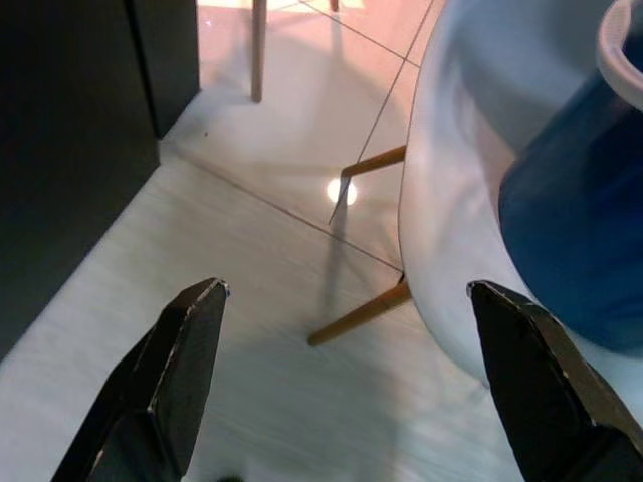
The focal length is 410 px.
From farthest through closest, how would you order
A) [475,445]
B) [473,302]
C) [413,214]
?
[475,445] > [413,214] > [473,302]

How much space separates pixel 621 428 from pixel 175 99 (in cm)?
81.4

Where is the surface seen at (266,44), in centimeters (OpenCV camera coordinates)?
(-12.7, -42.9, 91.1)

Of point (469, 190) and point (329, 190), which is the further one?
point (329, 190)

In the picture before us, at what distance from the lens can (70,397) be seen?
59.7 cm

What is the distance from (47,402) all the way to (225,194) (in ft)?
1.416

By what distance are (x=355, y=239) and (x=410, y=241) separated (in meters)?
0.445

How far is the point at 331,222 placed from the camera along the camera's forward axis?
79.7 centimetres

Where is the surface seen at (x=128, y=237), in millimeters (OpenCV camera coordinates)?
(-347, 1, 723)

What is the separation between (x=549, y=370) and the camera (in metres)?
0.075

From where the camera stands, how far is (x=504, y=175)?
0.389 metres

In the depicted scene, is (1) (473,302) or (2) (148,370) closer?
(2) (148,370)

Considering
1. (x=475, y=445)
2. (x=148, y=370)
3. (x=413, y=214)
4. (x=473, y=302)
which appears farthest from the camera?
(x=475, y=445)

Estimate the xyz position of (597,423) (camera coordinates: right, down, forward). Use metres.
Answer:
(0.043, 0.029, 0.063)

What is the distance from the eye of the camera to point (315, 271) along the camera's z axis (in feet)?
2.480

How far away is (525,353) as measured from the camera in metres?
0.082

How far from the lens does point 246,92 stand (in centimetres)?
85.7

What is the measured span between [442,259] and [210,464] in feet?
1.660

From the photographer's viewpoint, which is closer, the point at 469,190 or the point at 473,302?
the point at 473,302

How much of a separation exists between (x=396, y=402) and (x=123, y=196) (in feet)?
1.958

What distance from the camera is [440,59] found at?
0.379m

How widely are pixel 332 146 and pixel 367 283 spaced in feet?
0.981

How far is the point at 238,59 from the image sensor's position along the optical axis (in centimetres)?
87.8
